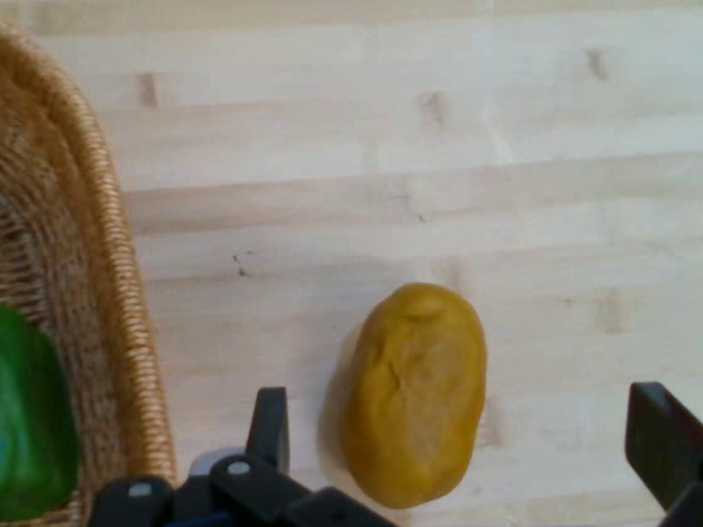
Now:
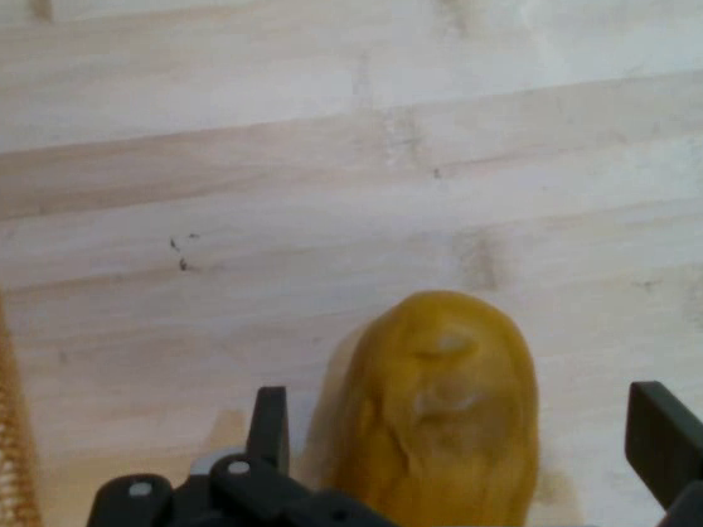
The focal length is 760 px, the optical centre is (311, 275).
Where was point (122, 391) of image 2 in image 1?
[197, 356]
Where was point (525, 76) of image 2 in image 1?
[484, 157]
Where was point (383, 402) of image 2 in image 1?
[384, 347]
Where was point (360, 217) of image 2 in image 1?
[367, 246]
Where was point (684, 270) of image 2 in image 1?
[594, 292]
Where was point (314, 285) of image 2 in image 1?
[333, 290]
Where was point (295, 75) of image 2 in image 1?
[323, 149]
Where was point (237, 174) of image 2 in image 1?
[281, 213]
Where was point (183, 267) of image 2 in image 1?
[241, 274]
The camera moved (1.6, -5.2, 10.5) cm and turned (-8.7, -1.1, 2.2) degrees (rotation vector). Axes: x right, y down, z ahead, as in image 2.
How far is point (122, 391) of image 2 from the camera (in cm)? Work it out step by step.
Match in image 1: (197, 356)
Lens distortion: small
With the camera's turn undone = (197, 356) rotated by (8.7, 1.1, -2.2) degrees = (213, 244)
Parallax in y = 244 - 391 = -147 px
Pixels from centre = 244 - 275 = -31 px
Depth = (focal length * move down - pixels from centre * move ahead) / parallax = (760 * (-5.2) - (-31) * 10.5) / (-147) = (-3952 - (-325.5)) / (-147) = -3626.5 / (-147) = 24.7 cm
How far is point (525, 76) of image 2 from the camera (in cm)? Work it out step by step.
Match in image 1: (484, 157)
Lens distortion: small
With the camera's turn undone = (484, 157) rotated by (8.7, 1.1, -2.2) degrees = (499, 27)
Parallax in y = 27 - 76 = -49 px
Pixels from centre = 27 - 275 = -248 px
Depth = (focal length * move down - pixels from centre * move ahead) / parallax = (760 * (-5.2) - (-248) * 10.5) / (-49) = (-3952 - (-2604)) / (-49) = -1348 / (-49) = 27.5 cm
